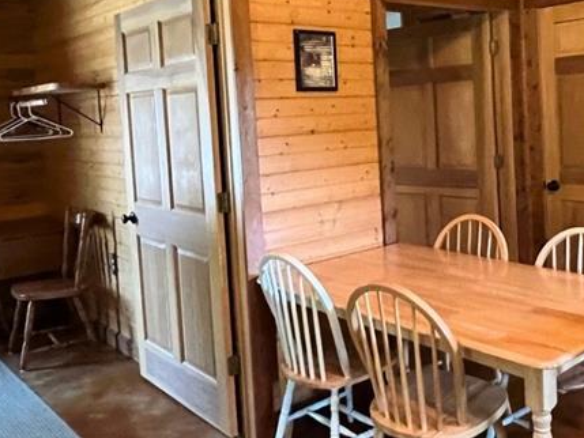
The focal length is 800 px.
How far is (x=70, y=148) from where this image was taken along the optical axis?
579 cm

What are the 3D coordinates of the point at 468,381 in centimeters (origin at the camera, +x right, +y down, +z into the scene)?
(61, 56, 267)

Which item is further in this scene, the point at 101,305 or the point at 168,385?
the point at 101,305

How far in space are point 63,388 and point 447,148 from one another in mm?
2574

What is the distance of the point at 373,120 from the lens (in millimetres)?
3900

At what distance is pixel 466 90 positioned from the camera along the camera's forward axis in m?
4.69

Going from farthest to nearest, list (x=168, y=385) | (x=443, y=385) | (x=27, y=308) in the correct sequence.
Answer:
(x=27, y=308), (x=168, y=385), (x=443, y=385)

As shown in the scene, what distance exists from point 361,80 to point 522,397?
1.66 meters

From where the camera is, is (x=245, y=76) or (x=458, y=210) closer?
(x=245, y=76)

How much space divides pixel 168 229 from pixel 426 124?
1839 millimetres

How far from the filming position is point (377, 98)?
3905 mm

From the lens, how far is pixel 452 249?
446 centimetres

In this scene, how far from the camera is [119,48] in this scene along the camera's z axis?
4409 mm

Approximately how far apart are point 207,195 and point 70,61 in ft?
8.25

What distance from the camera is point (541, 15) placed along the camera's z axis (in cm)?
444

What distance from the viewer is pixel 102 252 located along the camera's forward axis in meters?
5.36

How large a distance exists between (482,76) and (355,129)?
3.79 ft

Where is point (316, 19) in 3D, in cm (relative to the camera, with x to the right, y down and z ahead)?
(13, -88, 366)

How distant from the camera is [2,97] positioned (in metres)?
6.11

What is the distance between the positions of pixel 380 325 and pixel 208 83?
4.79 ft

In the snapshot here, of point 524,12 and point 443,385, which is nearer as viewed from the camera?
point 443,385

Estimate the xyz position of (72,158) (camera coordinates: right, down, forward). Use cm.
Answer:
(-144, -40, 575)

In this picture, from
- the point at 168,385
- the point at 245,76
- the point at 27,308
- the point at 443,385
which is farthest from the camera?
the point at 27,308
